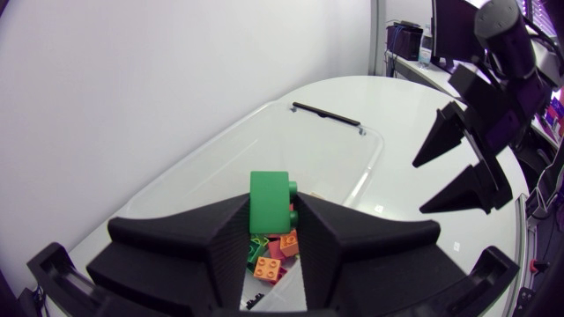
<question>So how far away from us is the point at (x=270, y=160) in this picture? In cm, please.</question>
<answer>Around 33.8 centimeters.</answer>
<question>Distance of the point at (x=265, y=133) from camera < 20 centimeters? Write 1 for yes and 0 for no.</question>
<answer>0</answer>
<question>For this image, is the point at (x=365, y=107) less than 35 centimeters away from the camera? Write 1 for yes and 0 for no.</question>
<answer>0</answer>
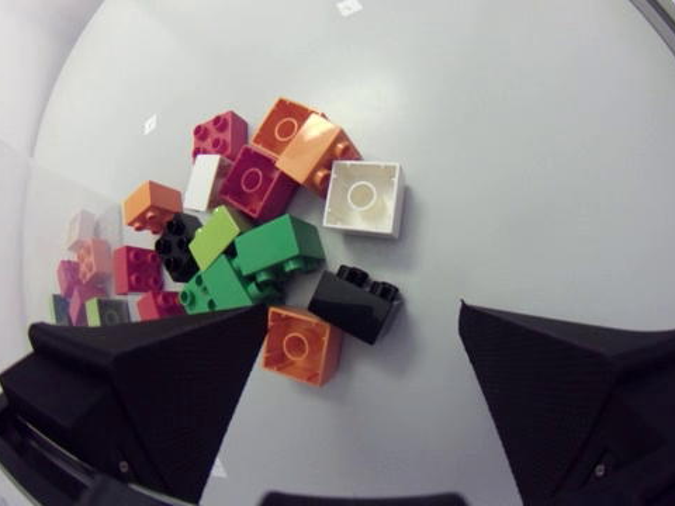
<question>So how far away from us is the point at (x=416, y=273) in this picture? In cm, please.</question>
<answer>Around 14.9 centimeters.</answer>
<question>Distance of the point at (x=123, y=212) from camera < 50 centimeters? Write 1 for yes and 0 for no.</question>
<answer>1</answer>
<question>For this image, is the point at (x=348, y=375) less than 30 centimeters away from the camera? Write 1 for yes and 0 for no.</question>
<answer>1</answer>
